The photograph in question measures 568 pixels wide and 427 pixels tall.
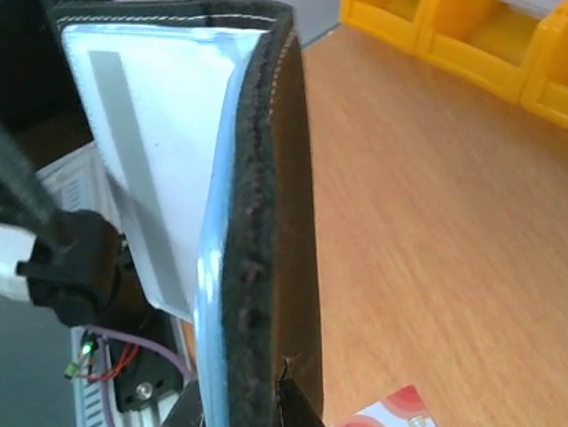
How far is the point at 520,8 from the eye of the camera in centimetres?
52.7

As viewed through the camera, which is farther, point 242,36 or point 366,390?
point 366,390

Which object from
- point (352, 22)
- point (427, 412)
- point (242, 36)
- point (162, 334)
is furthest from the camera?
point (352, 22)

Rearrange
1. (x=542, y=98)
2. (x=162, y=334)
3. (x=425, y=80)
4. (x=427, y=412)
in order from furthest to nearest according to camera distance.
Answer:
1. (x=425, y=80)
2. (x=162, y=334)
3. (x=542, y=98)
4. (x=427, y=412)

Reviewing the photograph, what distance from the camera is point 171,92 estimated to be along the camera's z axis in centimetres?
12.2

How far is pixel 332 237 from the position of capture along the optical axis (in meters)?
0.505

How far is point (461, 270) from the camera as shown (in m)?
0.441

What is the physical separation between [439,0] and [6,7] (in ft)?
1.406

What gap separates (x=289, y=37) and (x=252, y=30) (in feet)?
0.036

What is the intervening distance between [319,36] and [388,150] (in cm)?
23.0

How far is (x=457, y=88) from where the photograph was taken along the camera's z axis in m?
0.535

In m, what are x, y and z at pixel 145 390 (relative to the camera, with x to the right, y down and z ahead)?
(-0.127, 0.161, 0.483)

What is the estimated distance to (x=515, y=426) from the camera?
37.2 centimetres

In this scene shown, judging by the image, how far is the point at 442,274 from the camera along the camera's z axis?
1.462 feet

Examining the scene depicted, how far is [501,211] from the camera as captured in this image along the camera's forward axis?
45.3cm

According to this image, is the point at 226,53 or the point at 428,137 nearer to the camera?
the point at 226,53

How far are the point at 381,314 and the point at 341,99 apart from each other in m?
0.249

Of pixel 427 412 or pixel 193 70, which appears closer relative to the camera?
pixel 193 70

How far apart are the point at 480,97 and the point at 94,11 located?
457 millimetres

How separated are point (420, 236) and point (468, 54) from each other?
169 millimetres

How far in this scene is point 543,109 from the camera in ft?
1.464

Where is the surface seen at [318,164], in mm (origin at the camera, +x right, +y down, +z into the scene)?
(34, -50, 558)

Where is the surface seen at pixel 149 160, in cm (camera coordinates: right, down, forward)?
(-3.5, -1.4, 14.0)
